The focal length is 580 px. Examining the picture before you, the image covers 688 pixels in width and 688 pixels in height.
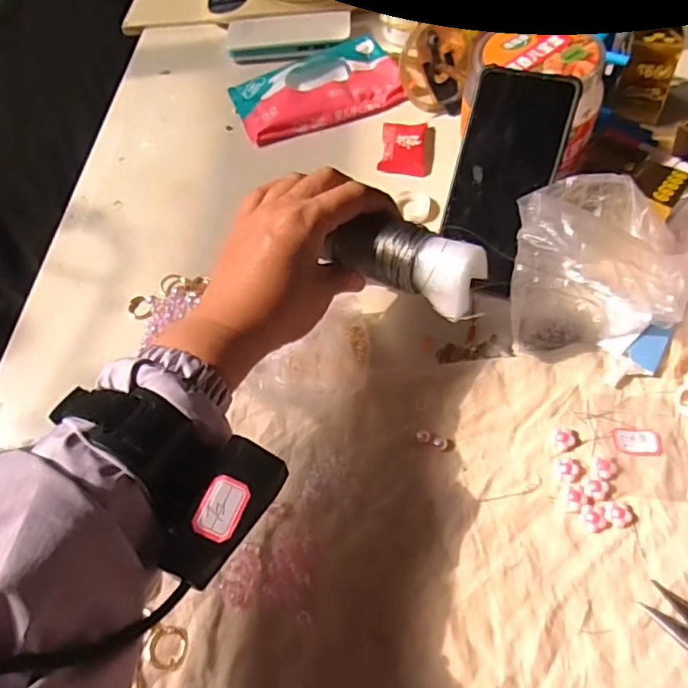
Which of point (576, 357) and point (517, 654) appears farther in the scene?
point (576, 357)

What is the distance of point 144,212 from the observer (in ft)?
1.810

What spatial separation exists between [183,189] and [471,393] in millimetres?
343

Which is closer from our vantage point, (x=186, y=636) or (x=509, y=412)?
(x=186, y=636)

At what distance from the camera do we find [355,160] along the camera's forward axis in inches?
22.31

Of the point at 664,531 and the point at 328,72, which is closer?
the point at 664,531

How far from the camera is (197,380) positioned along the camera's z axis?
0.293 metres

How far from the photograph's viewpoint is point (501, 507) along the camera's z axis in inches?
14.39

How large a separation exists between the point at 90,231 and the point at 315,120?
24.3 cm

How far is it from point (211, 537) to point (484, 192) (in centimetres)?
31.9

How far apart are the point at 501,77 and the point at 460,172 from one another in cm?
7.2

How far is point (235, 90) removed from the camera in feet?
2.066

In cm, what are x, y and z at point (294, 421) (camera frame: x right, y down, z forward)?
(-3.5, 5.5, 41.5)

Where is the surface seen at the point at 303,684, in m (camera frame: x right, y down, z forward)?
(-0.022, 0.186, 0.319)

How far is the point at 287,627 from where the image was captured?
0.336m

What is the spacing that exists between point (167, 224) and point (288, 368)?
0.695 ft

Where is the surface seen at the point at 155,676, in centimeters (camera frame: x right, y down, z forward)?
(-10.7, 19.0, 33.3)

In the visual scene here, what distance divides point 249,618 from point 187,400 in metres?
0.148

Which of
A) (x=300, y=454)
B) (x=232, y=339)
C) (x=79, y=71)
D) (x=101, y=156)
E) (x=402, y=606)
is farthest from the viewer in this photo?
(x=79, y=71)

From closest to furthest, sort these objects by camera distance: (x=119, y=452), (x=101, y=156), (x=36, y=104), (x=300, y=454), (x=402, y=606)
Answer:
(x=119, y=452) → (x=402, y=606) → (x=300, y=454) → (x=101, y=156) → (x=36, y=104)

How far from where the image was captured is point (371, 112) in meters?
0.597

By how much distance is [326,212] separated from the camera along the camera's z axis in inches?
13.37

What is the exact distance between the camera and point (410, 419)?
1.325ft
